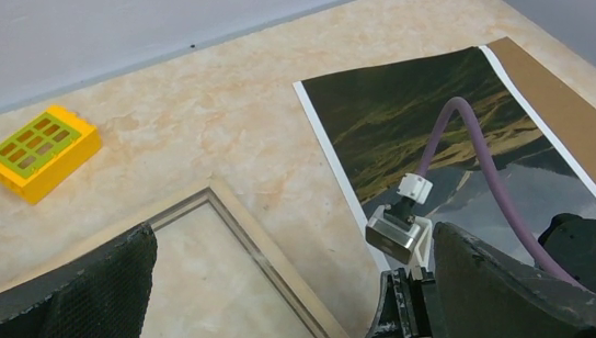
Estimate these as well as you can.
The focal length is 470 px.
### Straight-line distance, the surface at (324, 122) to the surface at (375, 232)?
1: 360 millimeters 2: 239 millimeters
2

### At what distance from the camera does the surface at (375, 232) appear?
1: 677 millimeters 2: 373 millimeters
2

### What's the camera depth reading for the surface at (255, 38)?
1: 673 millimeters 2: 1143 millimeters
1

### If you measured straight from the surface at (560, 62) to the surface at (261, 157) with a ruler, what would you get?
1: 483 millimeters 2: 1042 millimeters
1

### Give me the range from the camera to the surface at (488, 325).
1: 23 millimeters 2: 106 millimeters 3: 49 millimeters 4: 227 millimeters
2

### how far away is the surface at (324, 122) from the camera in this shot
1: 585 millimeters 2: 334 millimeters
1

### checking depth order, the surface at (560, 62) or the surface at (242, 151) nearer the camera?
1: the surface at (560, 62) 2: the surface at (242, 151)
2

